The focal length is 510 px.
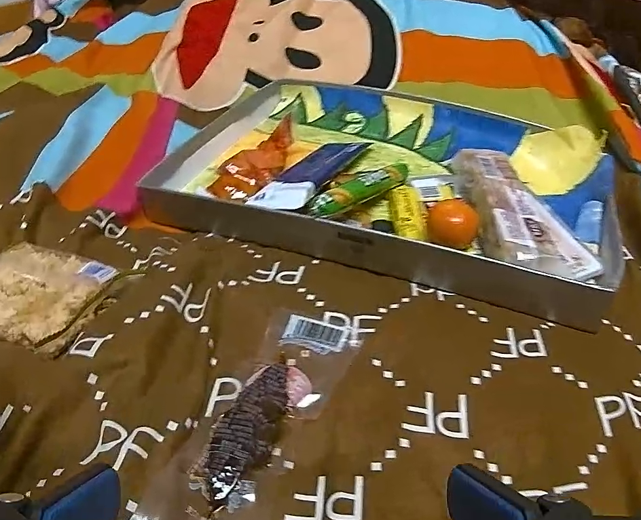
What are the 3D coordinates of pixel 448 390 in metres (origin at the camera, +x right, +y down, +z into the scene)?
(0.064, 0.063, 0.239)

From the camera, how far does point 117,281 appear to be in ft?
0.925

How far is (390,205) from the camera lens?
0.382 meters

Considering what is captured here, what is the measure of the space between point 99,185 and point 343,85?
27.4 cm

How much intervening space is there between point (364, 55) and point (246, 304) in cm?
42.2

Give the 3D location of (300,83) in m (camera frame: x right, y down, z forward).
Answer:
(-0.020, -0.197, 0.542)

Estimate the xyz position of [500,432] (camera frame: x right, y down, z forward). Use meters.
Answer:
(0.085, 0.077, 0.215)

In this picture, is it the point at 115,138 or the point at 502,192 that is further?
the point at 115,138

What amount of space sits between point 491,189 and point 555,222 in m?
0.054

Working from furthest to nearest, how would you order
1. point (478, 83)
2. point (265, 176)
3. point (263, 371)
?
point (478, 83) → point (265, 176) → point (263, 371)

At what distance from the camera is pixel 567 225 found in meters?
0.368

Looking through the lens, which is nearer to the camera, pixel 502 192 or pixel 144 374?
pixel 144 374

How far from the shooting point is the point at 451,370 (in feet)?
0.822

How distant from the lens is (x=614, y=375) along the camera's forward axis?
24.1 cm

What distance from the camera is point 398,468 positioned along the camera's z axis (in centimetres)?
20.2

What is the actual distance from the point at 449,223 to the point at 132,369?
20.5 centimetres

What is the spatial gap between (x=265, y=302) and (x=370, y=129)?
0.274 meters

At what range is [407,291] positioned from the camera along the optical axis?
31.0cm

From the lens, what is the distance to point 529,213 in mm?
323

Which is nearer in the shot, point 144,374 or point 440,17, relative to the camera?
point 144,374

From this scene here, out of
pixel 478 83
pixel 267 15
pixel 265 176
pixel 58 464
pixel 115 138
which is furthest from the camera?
pixel 267 15

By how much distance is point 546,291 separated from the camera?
28.0cm

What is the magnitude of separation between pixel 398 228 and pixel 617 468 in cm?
21.6
